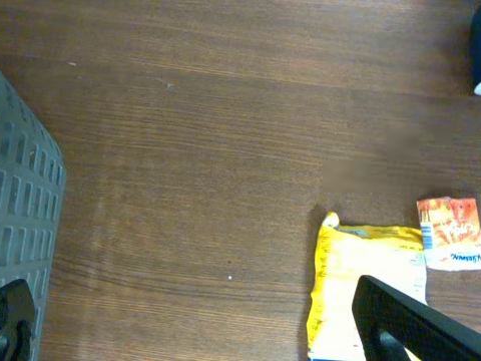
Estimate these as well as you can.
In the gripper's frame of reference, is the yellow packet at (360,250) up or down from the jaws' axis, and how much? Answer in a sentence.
For the arm to point straight at the yellow packet at (360,250), its up/down shift in the tool frame is 14.5 centimeters down.

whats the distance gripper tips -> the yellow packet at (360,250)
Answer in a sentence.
Right now, the yellow packet at (360,250) is 30.8 centimeters from the gripper tips.

